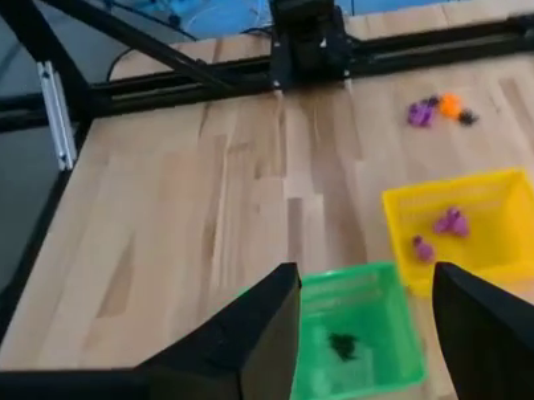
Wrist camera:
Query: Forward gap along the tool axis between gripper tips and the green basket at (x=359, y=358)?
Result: 22.8 centimetres ahead.
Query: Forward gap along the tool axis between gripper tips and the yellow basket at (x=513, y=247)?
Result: 31.3 centimetres ahead.
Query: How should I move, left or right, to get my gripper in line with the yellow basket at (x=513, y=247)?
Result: My answer: right.
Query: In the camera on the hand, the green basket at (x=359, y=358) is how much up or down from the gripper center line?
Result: 21.8 centimetres down in the wrist view.
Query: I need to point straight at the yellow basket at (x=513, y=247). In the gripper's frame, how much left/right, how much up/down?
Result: It's 18.2 centimetres right and 14.5 centimetres down.
